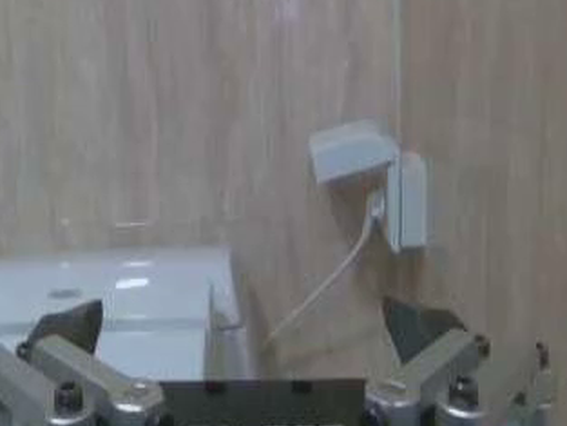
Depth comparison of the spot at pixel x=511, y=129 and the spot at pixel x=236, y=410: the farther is the spot at pixel x=511, y=129.
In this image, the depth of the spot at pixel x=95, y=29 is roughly 35.8 in.
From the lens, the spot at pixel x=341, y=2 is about 36.1 in away.
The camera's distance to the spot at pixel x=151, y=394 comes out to 5.5 in.
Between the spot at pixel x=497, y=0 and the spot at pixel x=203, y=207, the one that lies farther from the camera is the spot at pixel x=203, y=207.
